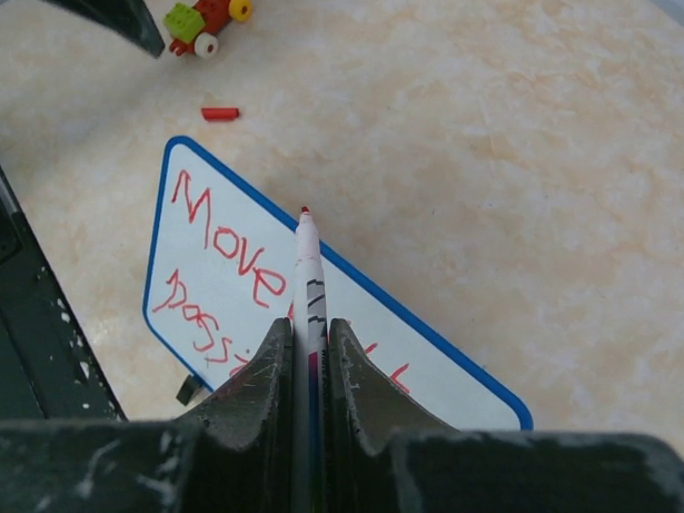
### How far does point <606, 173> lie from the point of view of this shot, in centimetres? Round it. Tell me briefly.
Measured from the camera, point <606, 173> is 48 centimetres away.

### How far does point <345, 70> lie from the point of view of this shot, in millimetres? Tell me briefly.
The distance from the camera to point <345, 70> is 546 millimetres.

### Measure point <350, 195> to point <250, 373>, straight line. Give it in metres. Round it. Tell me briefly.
Measured point to point, point <350, 195> and point <250, 373> are 0.41 metres apart.

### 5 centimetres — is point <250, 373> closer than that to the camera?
No

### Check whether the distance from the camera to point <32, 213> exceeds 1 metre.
No

